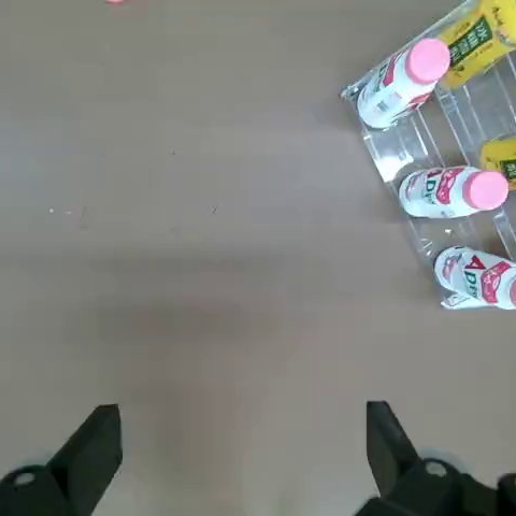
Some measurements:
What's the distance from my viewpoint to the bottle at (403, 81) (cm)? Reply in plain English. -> The distance between the lens and the bottle at (403, 81) is 42.5 cm.
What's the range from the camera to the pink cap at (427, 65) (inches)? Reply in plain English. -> The camera sees the pink cap at (427, 65) at a depth of 15.6 in.
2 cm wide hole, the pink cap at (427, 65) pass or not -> no
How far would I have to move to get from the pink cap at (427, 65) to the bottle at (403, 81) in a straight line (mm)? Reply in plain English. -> Taking depth into account, the pink cap at (427, 65) and the bottle at (403, 81) are 32 mm apart.
